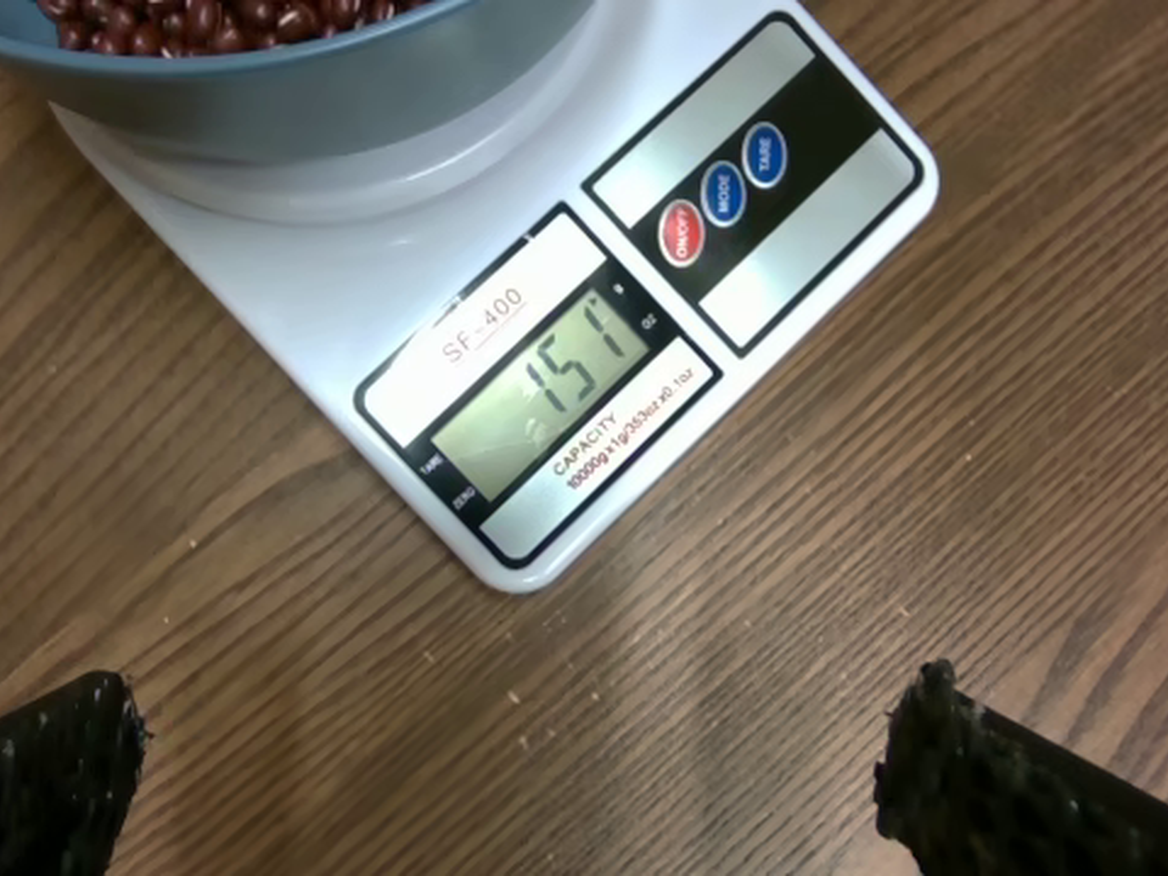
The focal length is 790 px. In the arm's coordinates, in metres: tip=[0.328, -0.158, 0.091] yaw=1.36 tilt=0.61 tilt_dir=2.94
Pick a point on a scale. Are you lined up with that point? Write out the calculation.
Scale: pixel (526, 283)
Spot straight below the gripper: (524, 641)
Error right in the picture: about 0.000 m
Error up in the picture: about 0.082 m
Picture right, in the arm's axes = (cos(yaw), sin(yaw)) = (cos(1.36), sin(1.36)) = (0.209, 0.978)
Picture up, in the arm's axes = (-sin(yaw), cos(yaw)) = (-0.978, 0.209)
Move = error right * picture right + error up * picture up = 0.000 * (0.209, 0.978) + 0.082 * (-0.978, 0.209) = (-0.080, 0.017) m
Goal = tip + move = (0.328, -0.158) + (-0.080, 0.017) = (0.248, -0.141) m
Length of the move = sqrt((-0.080)^2 + 0.017^2) = 0.082 m
Lined up (within 0.02 m)? 0.082 >= 0.02, so no
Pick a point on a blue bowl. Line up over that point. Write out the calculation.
Blue bowl: pixel (337, 96)
Spot straight below the gripper: (524, 641)
Error right in the picture: about -0.029 m
Error up in the picture: about 0.088 m
Picture right, in the arm's axes = (cos(yaw), sin(yaw)) = (cos(1.36), sin(1.36)) = (0.209, 0.978)
Picture up, in the arm's axes = (-sin(yaw), cos(yaw)) = (-0.978, 0.209)
Move = error right * picture right + error up * picture up = -0.029 * (0.209, 0.978) + 0.088 * (-0.978, 0.209) = (-0.092, -0.010) m
Goal = tip + move = (0.328, -0.158) + (-0.092, -0.010) = (0.236, -0.168) m
Length of the move = sqrt((-0.092)^2 + (-0.010)^2) = 0.093 m
Lined up before the move (within 0.02 m)? 0.093 >= 0.02, so no
